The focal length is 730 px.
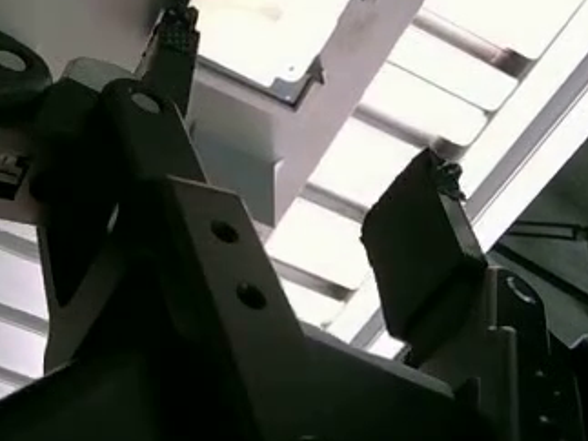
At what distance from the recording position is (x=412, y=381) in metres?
0.092

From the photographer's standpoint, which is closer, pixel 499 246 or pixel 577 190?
pixel 499 246

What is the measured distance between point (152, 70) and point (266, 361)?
0.070 metres

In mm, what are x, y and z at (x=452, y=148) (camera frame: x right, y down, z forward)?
(59, -27, 276)

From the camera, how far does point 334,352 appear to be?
8.7 centimetres

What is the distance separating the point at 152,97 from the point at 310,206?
0.586ft

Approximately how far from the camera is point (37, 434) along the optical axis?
2.45 inches

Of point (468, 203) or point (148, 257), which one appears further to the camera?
point (468, 203)

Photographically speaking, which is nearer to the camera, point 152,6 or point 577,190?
point 152,6

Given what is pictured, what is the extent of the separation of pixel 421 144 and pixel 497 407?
0.632ft

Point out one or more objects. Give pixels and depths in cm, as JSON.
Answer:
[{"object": "cpu", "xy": [275, 2], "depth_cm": 21.4}]

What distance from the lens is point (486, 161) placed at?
27.8 centimetres

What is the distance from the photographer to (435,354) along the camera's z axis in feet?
0.389

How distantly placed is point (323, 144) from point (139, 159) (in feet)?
0.560

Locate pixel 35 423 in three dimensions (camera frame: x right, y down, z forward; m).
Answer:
(-0.023, 0.018, 0.063)

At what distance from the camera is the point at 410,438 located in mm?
83

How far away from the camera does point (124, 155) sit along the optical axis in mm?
97

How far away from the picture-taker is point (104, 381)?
70mm
